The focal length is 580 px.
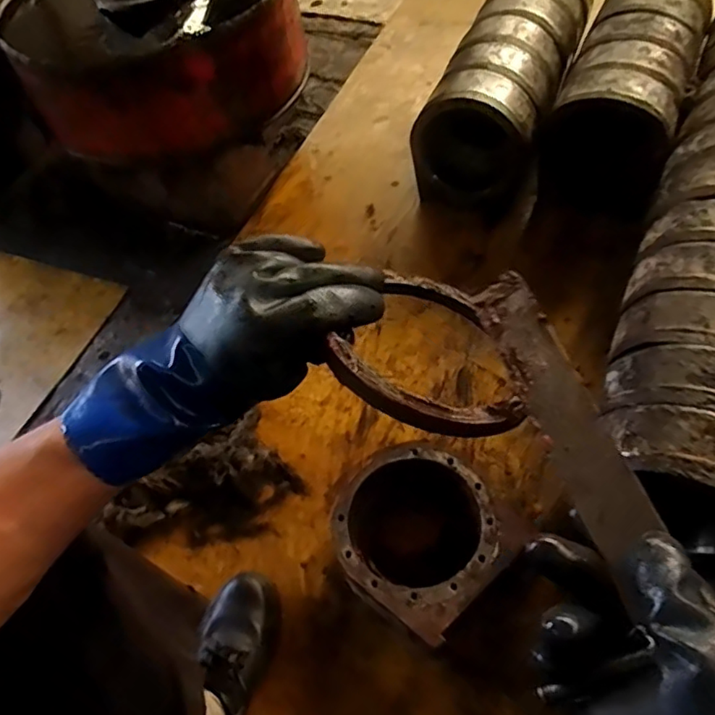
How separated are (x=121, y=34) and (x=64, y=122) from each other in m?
0.186

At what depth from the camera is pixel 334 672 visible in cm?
73.5

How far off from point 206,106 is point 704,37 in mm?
941

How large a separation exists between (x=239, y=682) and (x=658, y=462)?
54.7 cm

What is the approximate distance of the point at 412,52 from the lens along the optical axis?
1.503 metres

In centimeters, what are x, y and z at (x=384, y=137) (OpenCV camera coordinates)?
(6.2, -49.8, 136.4)

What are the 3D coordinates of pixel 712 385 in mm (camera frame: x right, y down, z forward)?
(409, 33, 666)

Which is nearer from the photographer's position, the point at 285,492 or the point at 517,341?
the point at 517,341

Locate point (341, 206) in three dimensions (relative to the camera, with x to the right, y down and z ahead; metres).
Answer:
(-0.034, -0.312, 1.237)

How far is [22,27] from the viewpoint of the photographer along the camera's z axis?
1092 millimetres

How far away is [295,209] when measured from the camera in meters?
1.242

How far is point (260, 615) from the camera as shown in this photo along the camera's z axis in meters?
0.753

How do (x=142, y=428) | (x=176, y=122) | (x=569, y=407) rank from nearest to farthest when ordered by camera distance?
1. (x=569, y=407)
2. (x=142, y=428)
3. (x=176, y=122)

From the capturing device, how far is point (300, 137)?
1403 mm

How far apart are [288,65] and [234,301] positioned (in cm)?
87.5

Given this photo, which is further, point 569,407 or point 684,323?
point 684,323

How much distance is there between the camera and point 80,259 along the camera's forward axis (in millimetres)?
1244

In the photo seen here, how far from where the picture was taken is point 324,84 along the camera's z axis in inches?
58.56

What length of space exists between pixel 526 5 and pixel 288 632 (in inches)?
46.47

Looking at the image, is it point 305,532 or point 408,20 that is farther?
point 408,20

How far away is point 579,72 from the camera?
1.056 meters

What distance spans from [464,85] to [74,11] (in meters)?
0.715

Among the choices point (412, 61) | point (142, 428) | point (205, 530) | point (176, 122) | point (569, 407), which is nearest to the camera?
point (569, 407)
